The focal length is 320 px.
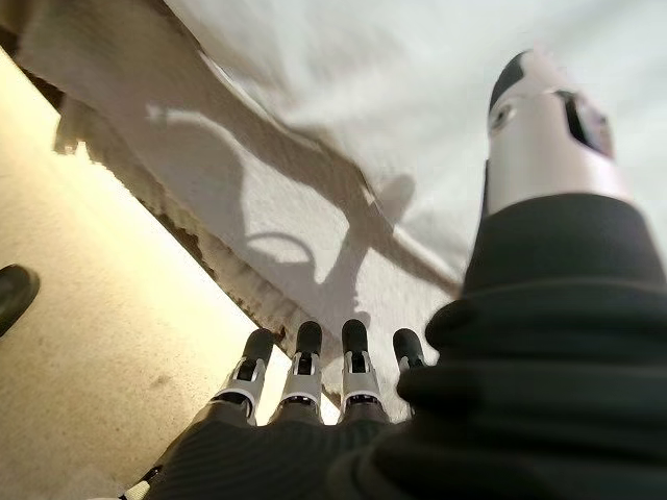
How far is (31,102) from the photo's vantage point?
0.47 m

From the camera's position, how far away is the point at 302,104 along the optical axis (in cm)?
16.4

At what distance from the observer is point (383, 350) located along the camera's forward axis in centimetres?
22.2

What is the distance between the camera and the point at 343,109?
6.18 inches

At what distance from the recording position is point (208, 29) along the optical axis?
15.8cm

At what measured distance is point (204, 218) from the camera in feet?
0.80

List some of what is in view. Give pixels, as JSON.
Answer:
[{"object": "fringed under-layer", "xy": [262, 261]}]

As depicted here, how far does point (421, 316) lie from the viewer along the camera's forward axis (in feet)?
0.68

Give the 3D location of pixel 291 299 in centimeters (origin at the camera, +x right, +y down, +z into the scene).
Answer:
(-3.1, 3.4, 24.0)

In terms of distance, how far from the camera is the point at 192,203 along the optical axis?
24.6 cm

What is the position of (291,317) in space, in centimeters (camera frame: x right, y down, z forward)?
(-3.2, 4.9, 24.9)
